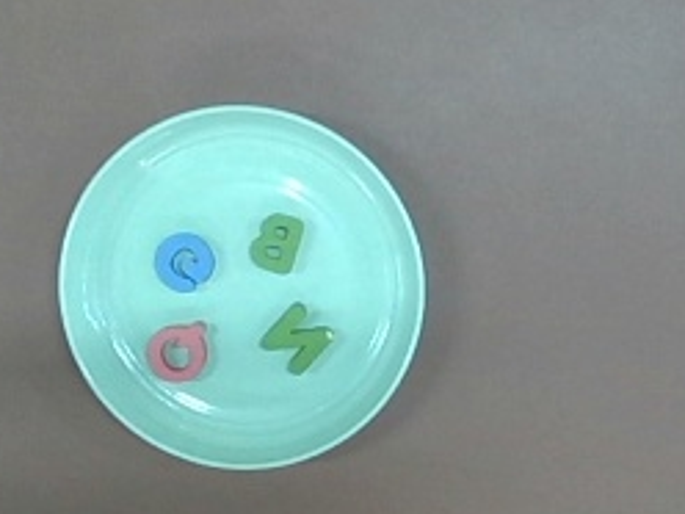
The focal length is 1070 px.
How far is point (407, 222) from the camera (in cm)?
57.3
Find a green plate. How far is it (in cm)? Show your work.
Position in the image: (244, 263)
Endpoints: (112, 158), (372, 418)
Span in pixels = √((372 − 112)² + (418 − 158)²) = 368 px
True span ≈ 19.8 cm
Depth = focal length × true span ÷ span in pixels = 1070 × 19.8 ÷ 368 = 57.6 cm
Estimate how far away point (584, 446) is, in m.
0.617
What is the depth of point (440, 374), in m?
0.611
